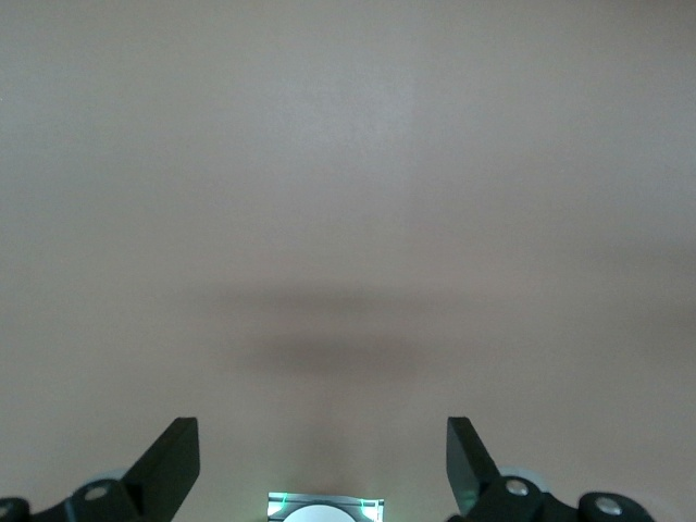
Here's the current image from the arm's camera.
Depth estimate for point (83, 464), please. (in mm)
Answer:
694 mm
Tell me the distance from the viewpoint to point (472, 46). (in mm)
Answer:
571 mm
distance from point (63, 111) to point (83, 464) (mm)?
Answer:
560 mm
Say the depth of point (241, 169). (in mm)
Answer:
604 mm
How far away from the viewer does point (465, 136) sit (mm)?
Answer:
594 mm
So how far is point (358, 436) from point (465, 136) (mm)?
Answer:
492 mm
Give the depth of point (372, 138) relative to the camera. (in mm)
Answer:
595 mm
